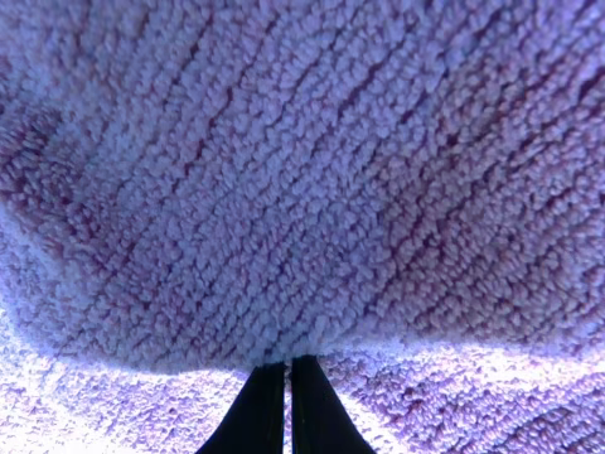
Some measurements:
farthest of the surface at x=541, y=327 and the surface at x=96, y=372: the surface at x=96, y=372
farthest of the surface at x=511, y=293 and the surface at x=410, y=418: the surface at x=410, y=418
distance from camera to the surface at x=347, y=377: 8.6 centimetres
depth reading for the surface at x=420, y=278: 7.0 centimetres
the surface at x=288, y=357 depth (from camera): 8.2 centimetres
point-to-point distance the surface at x=96, y=372–the surface at x=511, y=293: 9.0 centimetres
